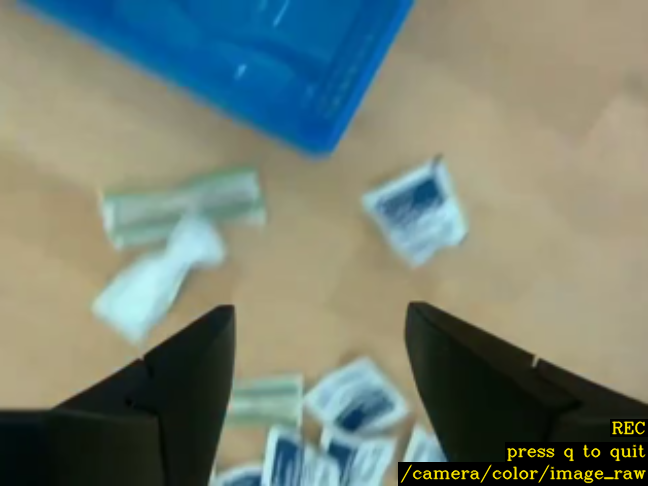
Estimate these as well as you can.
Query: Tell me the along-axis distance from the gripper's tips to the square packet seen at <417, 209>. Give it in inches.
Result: 5.4 inches ahead.
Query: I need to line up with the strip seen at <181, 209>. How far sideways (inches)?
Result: From here, 2.6 inches to the left.
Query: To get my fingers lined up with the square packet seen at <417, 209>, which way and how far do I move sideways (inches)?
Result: Maybe 2.5 inches to the right.
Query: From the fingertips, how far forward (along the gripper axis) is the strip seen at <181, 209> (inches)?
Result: 5.4 inches along the approach axis.
